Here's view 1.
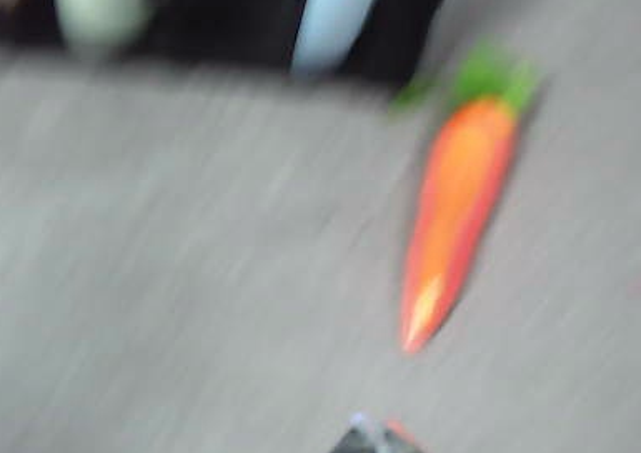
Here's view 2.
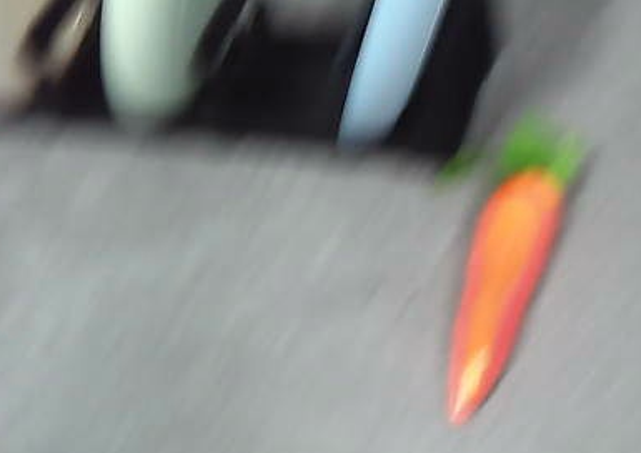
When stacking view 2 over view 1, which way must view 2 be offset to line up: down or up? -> up
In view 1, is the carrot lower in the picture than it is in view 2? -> no
